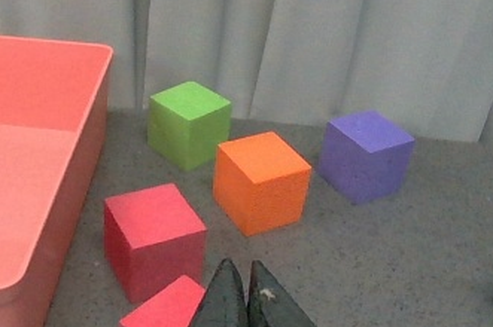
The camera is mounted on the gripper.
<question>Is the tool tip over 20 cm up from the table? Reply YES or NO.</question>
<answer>YES</answer>
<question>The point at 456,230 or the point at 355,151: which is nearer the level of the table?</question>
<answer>the point at 456,230</answer>
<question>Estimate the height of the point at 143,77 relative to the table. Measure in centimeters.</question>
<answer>4.2 cm</answer>
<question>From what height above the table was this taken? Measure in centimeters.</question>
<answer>34.0 cm</answer>
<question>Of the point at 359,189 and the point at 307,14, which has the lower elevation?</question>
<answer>the point at 359,189</answer>
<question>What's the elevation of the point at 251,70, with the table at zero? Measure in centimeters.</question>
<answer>6.3 cm</answer>
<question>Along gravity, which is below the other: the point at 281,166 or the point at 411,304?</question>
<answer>the point at 411,304</answer>
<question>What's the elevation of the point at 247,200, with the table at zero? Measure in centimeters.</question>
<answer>4.0 cm</answer>
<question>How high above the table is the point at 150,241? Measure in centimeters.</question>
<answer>6.1 cm</answer>
